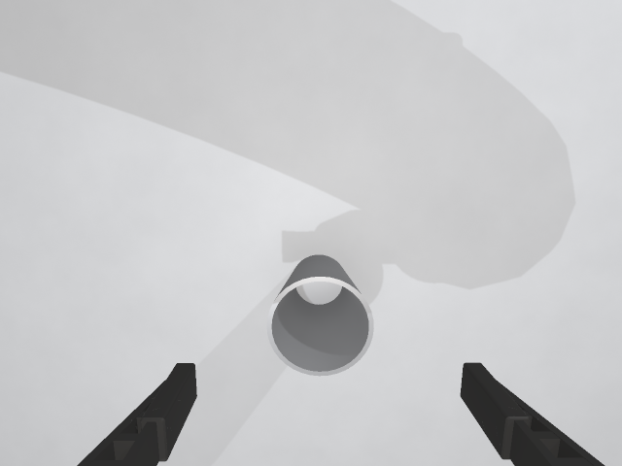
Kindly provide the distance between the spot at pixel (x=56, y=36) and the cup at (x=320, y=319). roughly 29.4 cm
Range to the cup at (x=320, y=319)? roughly 28.3 cm
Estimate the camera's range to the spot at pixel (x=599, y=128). roughly 27.9 cm
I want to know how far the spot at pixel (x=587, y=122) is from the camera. roughly 27.8 cm
